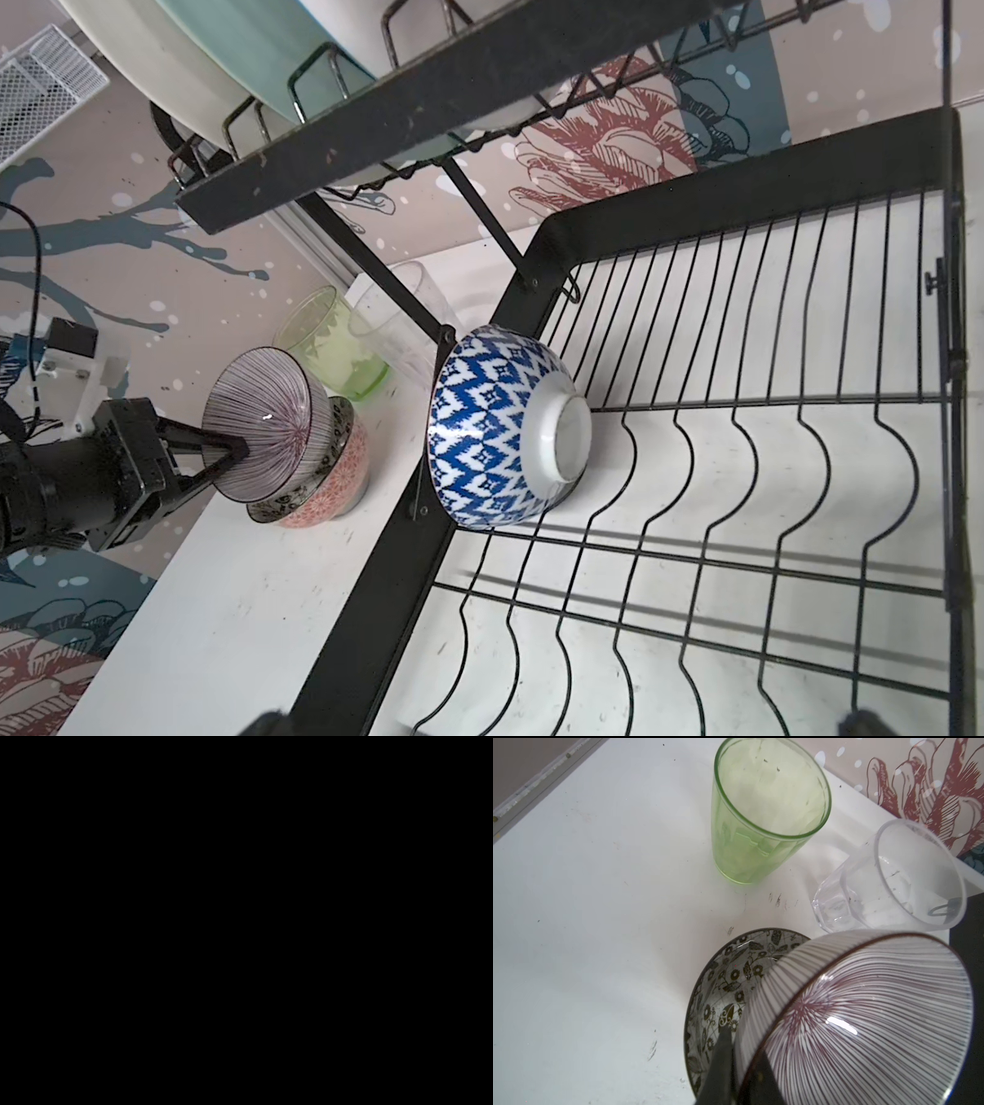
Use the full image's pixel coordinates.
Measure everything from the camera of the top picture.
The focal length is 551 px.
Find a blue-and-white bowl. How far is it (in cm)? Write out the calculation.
Position in the image: (489, 426)
Endpoints: (427, 427), (592, 427)
Apparent span = 592 - 427 = 165 px
True span ≈ 9.2 cm
Distance = focal length * true span / apparent span = 551 * 9.2 / 165 = 30.7 cm
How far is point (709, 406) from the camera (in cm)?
31.8
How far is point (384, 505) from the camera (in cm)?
46.6
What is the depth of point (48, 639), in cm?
57.3
